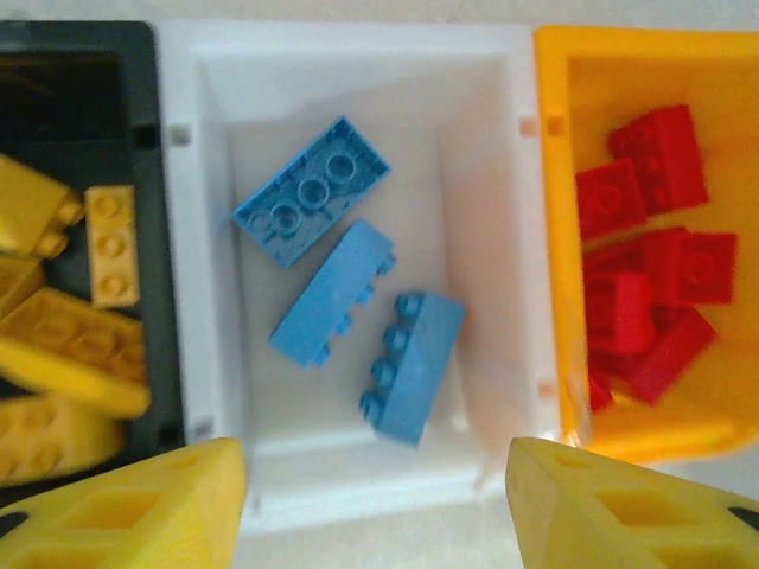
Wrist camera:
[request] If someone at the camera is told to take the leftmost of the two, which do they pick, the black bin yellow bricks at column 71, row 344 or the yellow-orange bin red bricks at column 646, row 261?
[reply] the black bin yellow bricks
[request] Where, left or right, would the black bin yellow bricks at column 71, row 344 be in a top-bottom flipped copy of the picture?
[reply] left
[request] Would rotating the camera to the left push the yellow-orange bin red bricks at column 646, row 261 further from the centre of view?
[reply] yes
